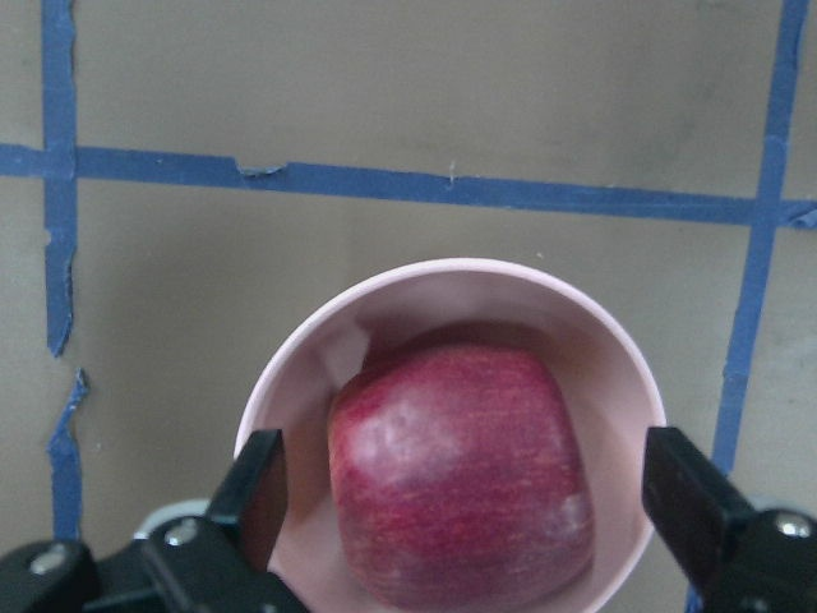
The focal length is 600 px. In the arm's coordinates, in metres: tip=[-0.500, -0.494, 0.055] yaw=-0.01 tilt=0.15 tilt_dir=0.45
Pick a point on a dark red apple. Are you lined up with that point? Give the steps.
Dark red apple: pixel (460, 473)
Going straight down, the gripper lands at: (461, 449)
Error right in the image ~ -0.002 m
Error up in the image ~ -0.003 m
Image right, in the arm's axes = (cos(yaw), sin(yaw)) = (cos(-0.01), sin(-0.01)) = (1.000, -0.010)
Image up, in the arm's axes = (-sin(yaw), cos(yaw)) = (0.010, 1.000)
Move = error right * image right + error up * image up = -0.002 * (1.000, -0.010) + (-0.003) * (0.010, 1.000) = (-0.002, -0.003) m
Goal = tip + move = (-0.500, -0.494) + (-0.002, -0.003) = (-0.502, -0.497) m
Length of the move = sqrt((-0.002)**2 + (-0.003)**2) = 0.004 m
Lined up (within 0.02 m)? 0.004 < 0.02, so yes
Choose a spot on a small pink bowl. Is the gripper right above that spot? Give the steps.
Small pink bowl: pixel (308, 344)
Going straight down, the gripper lands at: (461, 449)
Error right in the image ~ -0.041 m
Error up in the image ~ 0.026 m
Image right, in the arm's axes = (cos(yaw), sin(yaw)) = (cos(-0.01), sin(-0.01)) = (1.000, -0.010)
Image up, in the arm's axes = (-sin(yaw), cos(yaw)) = (0.010, 1.000)
Move = error right * image right + error up * image up = -0.041 * (1.000, -0.010) + 0.026 * (0.010, 1.000) = (-0.041, 0.026) m
Goal = tip + move = (-0.500, -0.494) + (-0.041, 0.026) = (-0.541, -0.468) m
Length of the move = sqrt((-0.041)**2 + 0.026**2) = 0.049 m
Lined up (within 0.02 m)? 0.049 >= 0.02, so no
